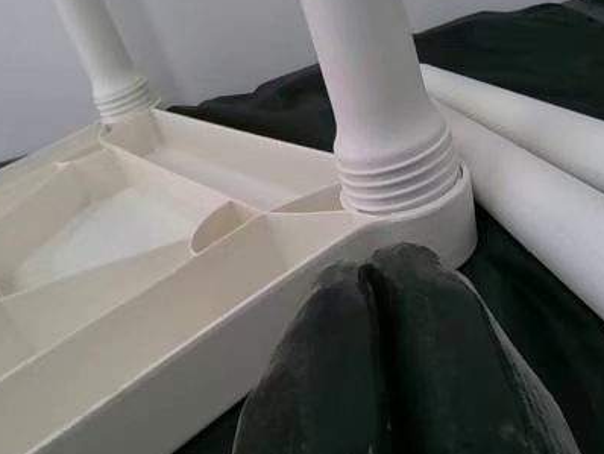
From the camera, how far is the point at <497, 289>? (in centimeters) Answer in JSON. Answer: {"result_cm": 22}
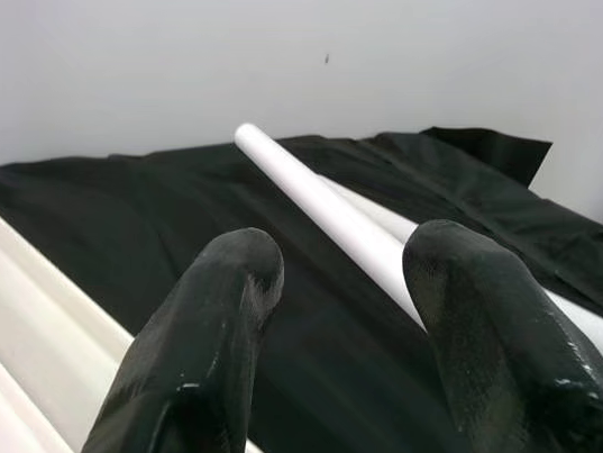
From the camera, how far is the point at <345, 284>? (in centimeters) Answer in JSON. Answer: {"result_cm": 35}
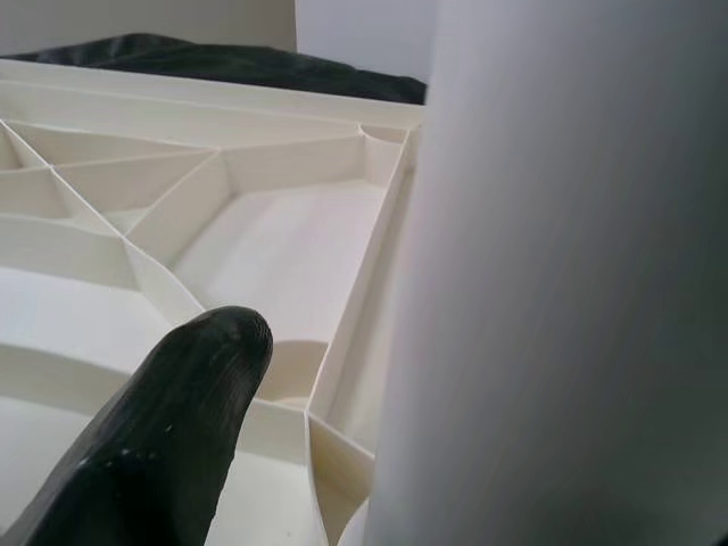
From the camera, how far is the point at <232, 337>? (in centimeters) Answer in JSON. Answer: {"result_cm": 8}
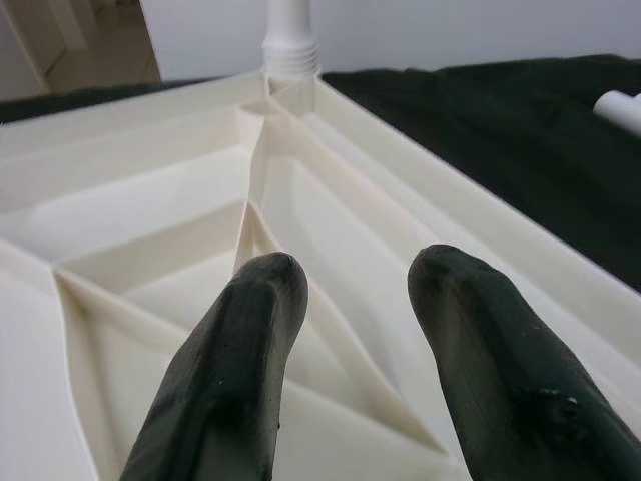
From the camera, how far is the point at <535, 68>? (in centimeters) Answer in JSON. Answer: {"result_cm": 43}
